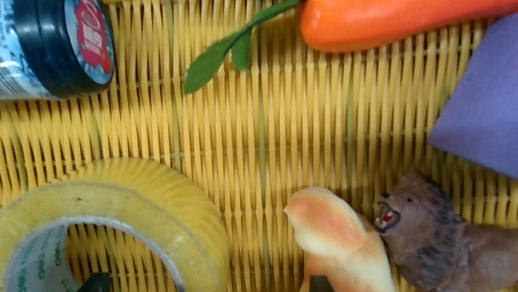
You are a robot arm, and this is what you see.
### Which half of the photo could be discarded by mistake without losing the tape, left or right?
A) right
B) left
A

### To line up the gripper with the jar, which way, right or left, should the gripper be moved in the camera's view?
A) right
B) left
B

